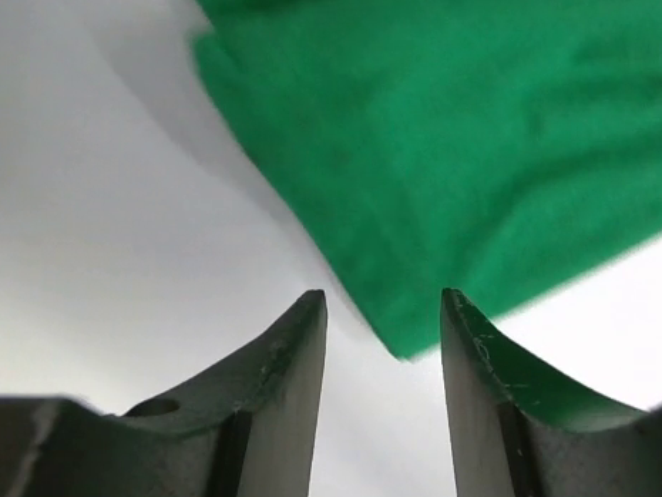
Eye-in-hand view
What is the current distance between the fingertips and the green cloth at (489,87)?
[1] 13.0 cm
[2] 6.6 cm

2

